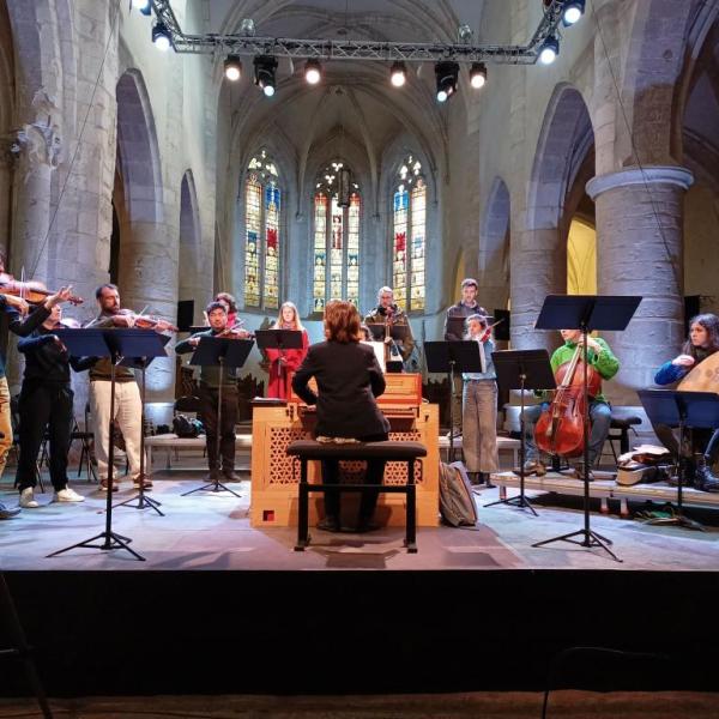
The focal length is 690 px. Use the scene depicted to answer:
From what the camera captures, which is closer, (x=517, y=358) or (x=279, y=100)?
(x=517, y=358)

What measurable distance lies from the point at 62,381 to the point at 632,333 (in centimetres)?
676

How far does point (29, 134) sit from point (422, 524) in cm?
648

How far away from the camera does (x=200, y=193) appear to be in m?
17.0

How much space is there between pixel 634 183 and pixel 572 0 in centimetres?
300

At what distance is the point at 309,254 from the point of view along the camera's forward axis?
2681 cm

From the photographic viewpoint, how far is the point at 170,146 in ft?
44.4

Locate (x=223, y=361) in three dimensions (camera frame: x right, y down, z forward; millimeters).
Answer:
(-1258, 17, 6414)

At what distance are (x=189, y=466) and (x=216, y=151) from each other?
12.1 meters

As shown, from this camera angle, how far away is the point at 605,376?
6477 millimetres

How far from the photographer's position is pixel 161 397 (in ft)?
41.7

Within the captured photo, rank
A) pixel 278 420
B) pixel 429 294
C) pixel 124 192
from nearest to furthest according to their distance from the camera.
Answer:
pixel 278 420 → pixel 124 192 → pixel 429 294

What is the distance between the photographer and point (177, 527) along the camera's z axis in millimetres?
5027

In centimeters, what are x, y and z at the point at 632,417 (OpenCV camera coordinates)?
(334, 71, 849)

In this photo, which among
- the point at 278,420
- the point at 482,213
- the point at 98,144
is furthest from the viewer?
the point at 482,213

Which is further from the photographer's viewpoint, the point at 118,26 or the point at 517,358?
the point at 118,26

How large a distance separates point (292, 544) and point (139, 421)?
2921mm

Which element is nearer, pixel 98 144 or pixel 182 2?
pixel 98 144

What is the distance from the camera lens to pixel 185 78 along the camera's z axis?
14789mm

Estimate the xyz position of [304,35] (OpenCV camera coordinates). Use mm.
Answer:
(-1739, -10339, 22125)

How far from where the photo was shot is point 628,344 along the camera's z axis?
8953 mm

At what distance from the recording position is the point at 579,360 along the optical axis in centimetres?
633

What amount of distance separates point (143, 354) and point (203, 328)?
2.62 metres
